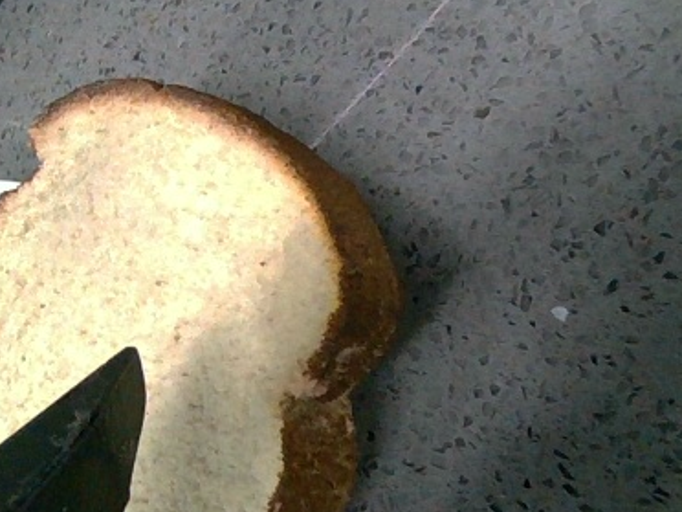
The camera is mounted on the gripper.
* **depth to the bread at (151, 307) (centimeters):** 13.4
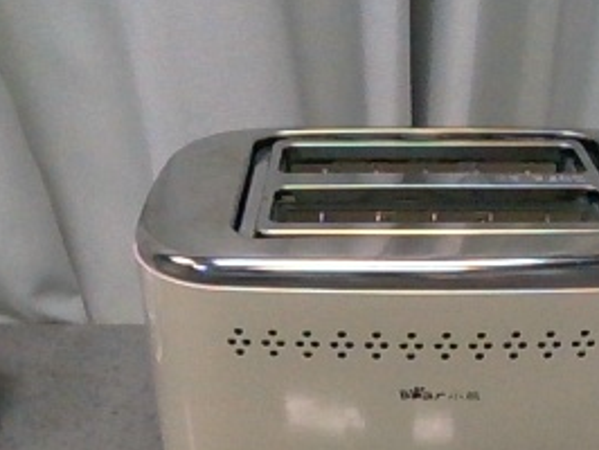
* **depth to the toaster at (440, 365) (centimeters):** 34.9
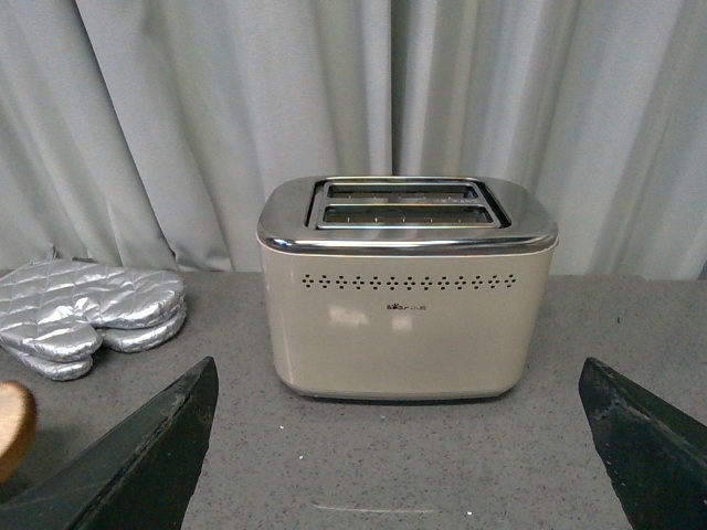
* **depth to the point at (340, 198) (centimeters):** 41.0
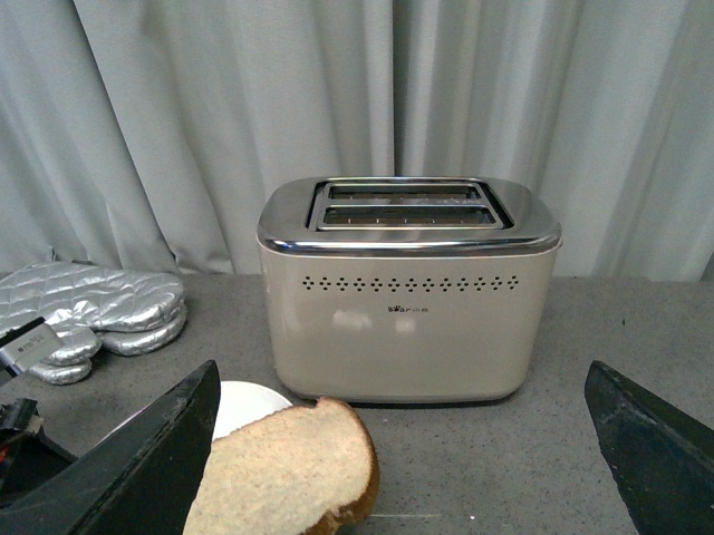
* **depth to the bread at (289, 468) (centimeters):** 28.7
